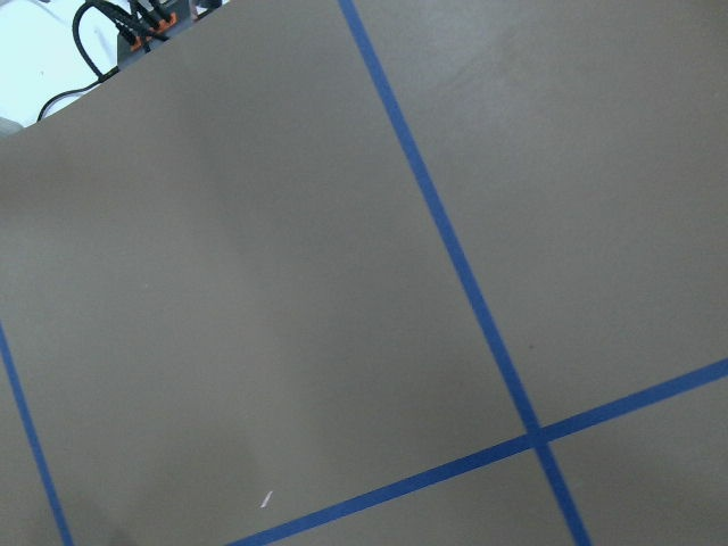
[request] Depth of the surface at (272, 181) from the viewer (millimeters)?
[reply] 410 millimeters.
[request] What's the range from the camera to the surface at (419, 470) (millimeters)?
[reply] 374 millimeters.
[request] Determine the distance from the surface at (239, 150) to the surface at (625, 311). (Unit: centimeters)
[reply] 30.5 centimeters.
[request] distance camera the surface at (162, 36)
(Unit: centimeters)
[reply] 48.3 centimeters.
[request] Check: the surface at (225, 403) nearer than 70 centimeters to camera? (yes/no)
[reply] Yes.
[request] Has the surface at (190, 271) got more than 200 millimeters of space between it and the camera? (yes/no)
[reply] Yes.
